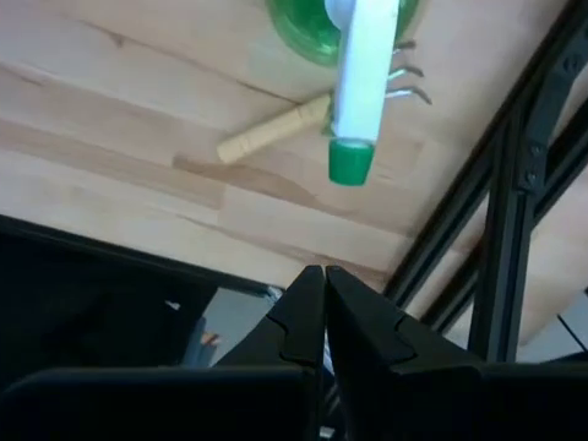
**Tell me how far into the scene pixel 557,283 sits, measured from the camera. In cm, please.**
38 cm.

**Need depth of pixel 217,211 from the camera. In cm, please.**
Roughly 35 cm.

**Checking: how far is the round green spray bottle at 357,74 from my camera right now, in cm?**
The camera is 12 cm from the round green spray bottle at 357,74.

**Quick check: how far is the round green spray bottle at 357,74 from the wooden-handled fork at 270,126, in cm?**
Around 17 cm.

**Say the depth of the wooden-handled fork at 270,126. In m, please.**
It's 0.29 m away.

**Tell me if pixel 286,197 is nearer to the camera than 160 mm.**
no

